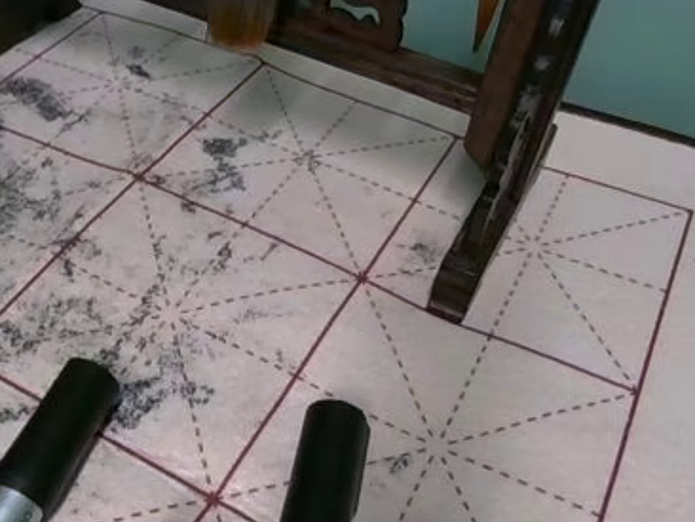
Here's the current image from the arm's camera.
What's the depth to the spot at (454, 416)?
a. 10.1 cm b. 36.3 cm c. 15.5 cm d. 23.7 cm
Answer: d
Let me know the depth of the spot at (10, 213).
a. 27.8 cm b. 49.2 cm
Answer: a
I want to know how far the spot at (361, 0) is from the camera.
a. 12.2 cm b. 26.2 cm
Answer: b
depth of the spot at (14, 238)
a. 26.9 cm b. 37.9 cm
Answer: a
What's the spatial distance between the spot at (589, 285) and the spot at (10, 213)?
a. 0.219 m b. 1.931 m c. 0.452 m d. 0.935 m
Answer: a
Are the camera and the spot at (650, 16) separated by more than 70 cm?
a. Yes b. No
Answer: b
